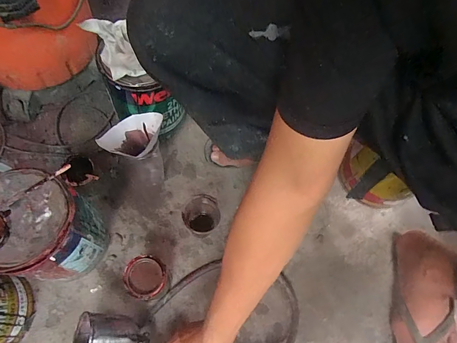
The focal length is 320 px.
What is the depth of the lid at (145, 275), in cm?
54.6
